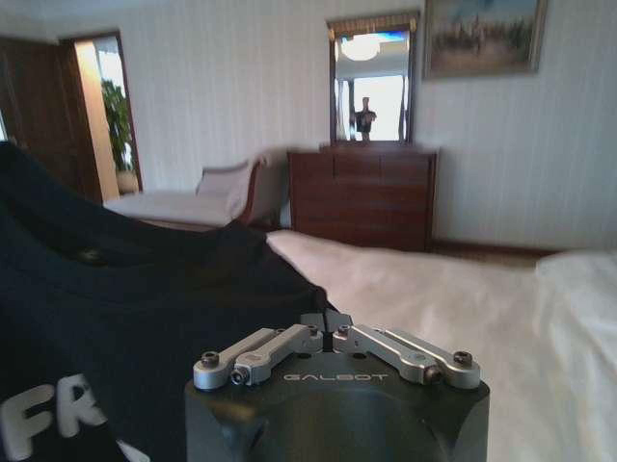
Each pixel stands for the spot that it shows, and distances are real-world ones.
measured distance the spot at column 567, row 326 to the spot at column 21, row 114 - 16.4 feet
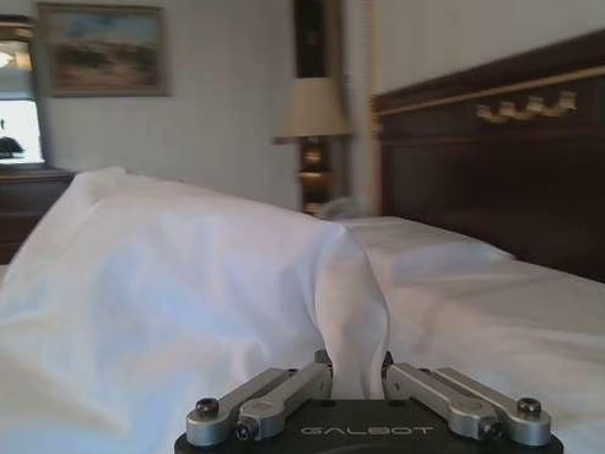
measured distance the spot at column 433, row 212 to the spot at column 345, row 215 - 1.9 feet
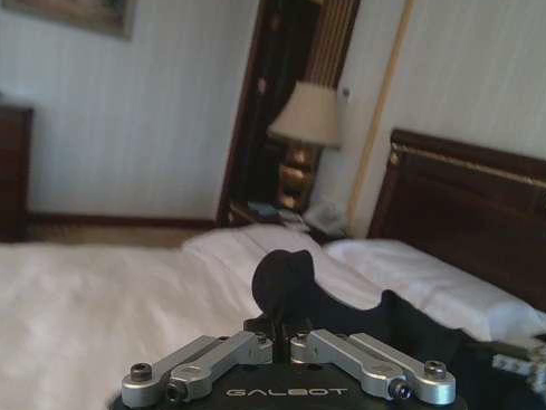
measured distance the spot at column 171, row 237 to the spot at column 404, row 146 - 6.6 feet
